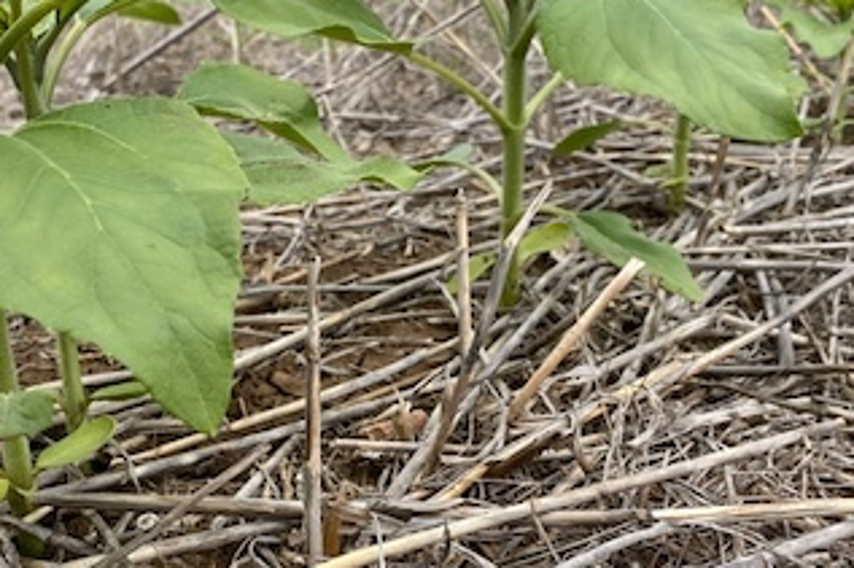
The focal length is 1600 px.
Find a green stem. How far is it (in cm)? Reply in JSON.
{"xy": [513, 157], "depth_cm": 70.1}
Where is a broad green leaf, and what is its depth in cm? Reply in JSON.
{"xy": [87, 232], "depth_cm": 44.4}
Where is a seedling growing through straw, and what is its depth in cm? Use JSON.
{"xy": [548, 1], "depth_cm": 63.4}
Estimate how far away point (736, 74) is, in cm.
61.2
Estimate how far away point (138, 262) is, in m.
0.443
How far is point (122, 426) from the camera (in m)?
0.634
